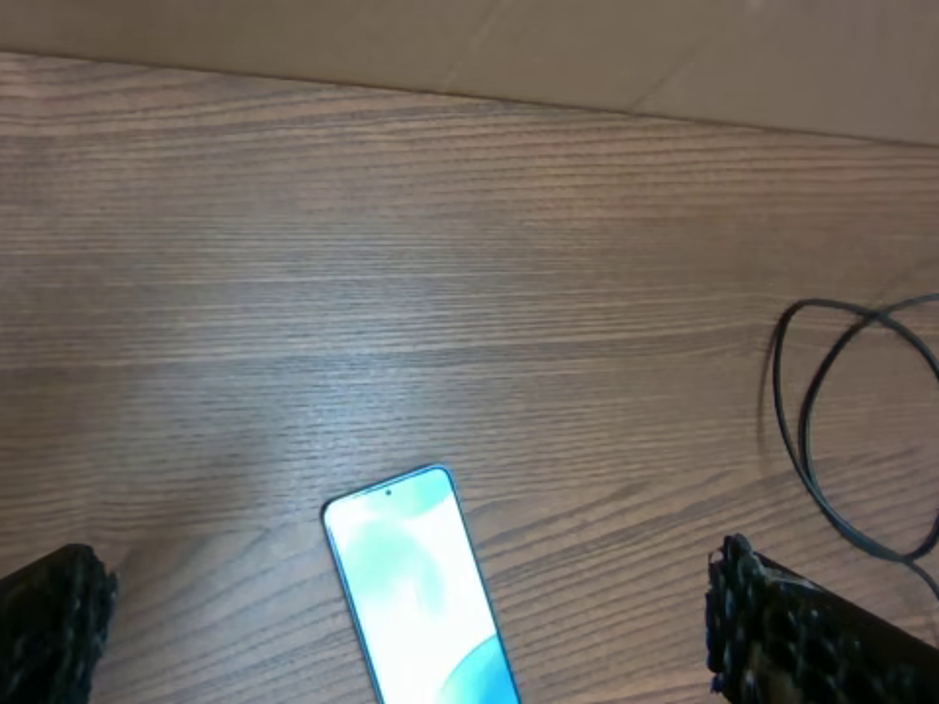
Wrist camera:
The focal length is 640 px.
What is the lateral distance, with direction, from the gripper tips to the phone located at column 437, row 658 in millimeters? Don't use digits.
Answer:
Right by thirteen millimetres.
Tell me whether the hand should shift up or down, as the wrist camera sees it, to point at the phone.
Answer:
Down.
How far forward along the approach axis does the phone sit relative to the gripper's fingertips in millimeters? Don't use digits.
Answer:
One hundred sixty-six millimetres.
